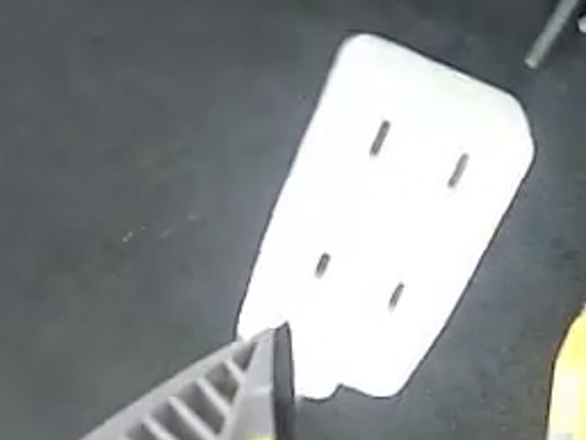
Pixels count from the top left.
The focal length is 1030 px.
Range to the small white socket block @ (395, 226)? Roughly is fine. around 0.16 metres
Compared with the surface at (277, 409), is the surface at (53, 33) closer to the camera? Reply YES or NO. NO
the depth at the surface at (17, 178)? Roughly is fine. around 0.18 metres
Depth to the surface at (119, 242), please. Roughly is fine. around 0.18 metres
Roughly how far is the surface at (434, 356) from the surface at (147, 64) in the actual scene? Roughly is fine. around 0.07 metres
